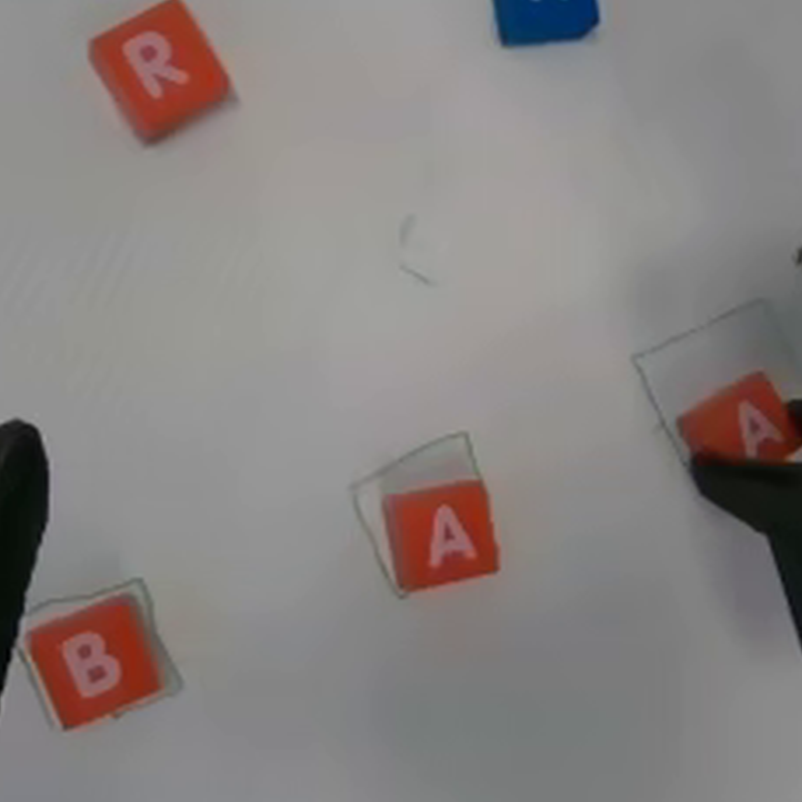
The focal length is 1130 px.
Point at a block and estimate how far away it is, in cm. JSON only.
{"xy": [159, 64], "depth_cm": 32.2}
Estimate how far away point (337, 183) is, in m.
0.354
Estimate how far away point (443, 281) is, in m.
0.363
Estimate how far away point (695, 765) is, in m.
0.387
